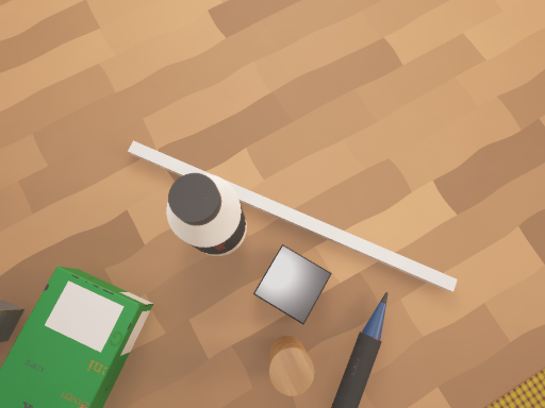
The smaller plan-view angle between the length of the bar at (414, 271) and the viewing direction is 66°.
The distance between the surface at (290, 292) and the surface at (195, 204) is 0.100 metres.
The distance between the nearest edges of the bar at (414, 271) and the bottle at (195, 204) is 0.004 metres.
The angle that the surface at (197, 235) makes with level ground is 61°.
